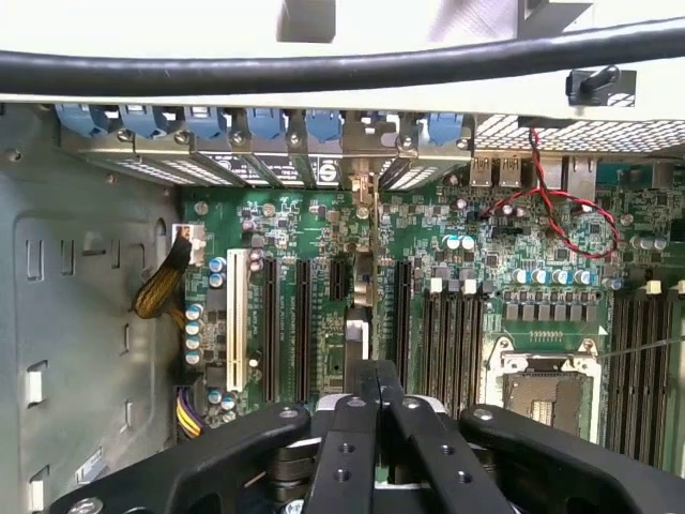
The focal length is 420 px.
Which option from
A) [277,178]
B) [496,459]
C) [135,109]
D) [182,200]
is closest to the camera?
[496,459]

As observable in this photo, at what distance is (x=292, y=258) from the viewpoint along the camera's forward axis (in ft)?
0.87

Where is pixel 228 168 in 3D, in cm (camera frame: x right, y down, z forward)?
(-5.1, -4.2, 19.0)

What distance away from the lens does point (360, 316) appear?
0.656 feet

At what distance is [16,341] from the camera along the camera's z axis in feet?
0.44

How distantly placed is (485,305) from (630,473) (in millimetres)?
194

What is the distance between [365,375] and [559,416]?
7.91 inches

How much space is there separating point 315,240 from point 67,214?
0.14 meters

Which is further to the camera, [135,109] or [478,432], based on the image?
[135,109]

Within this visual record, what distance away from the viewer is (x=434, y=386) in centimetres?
26.9

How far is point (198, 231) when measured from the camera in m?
0.25

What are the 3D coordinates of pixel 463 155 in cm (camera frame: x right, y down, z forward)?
(4.5, -3.9, 15.5)

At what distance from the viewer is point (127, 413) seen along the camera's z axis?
0.690 ft

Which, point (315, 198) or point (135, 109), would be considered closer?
point (135, 109)

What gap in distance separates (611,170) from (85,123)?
28.0cm

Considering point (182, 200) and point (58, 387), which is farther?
point (182, 200)

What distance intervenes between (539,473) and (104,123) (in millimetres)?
165

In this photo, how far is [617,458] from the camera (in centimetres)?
8.4

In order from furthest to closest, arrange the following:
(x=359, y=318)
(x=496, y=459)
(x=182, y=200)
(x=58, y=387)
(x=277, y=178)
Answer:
1. (x=182, y=200)
2. (x=277, y=178)
3. (x=359, y=318)
4. (x=58, y=387)
5. (x=496, y=459)

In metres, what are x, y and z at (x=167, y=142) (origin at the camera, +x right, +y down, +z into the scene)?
(-0.062, -0.043, 0.150)

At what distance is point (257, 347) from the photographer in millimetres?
266

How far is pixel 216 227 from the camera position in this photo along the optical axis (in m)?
0.26

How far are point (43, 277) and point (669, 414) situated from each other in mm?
360
